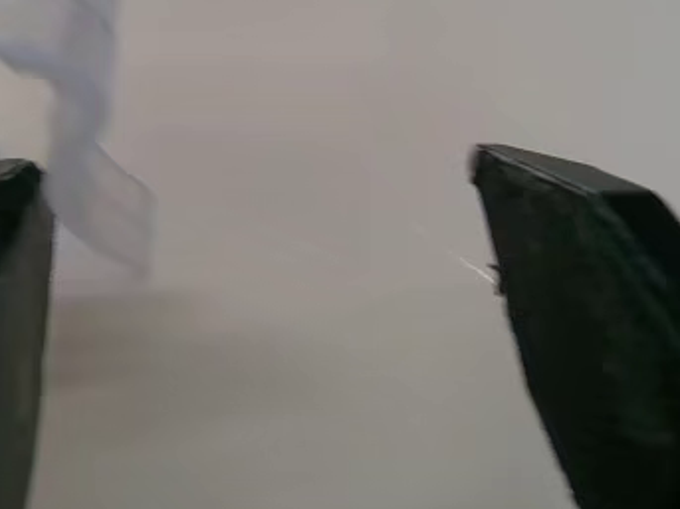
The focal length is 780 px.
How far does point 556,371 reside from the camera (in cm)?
8.5

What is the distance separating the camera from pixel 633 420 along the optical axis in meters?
0.072

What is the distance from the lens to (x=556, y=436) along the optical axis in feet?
0.280

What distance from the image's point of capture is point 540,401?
0.291 ft

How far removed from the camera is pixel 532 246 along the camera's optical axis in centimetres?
8.9

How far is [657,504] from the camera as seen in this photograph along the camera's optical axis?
2.80 inches

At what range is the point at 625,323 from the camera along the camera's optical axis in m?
0.072

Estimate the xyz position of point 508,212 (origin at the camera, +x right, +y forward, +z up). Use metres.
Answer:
(0.020, 0.095, 0.005)

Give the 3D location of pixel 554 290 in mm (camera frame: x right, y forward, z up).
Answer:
(22, 84, -3)

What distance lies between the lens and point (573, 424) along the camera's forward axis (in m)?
0.082

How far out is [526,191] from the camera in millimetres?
89
